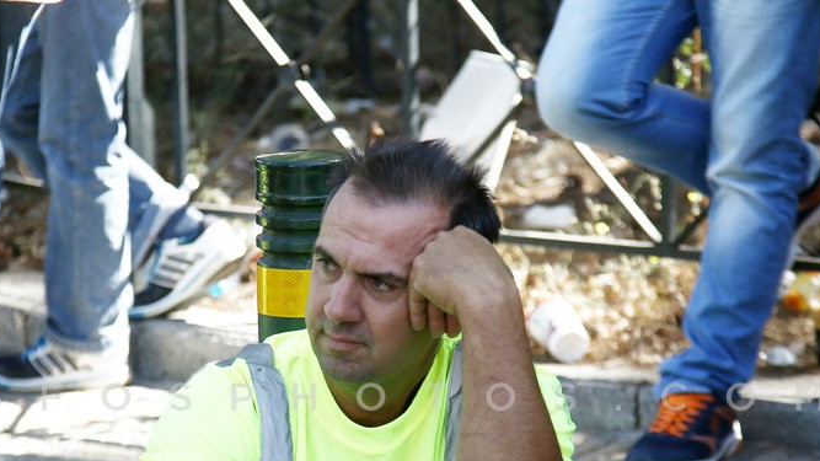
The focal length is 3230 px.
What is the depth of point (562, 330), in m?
11.274
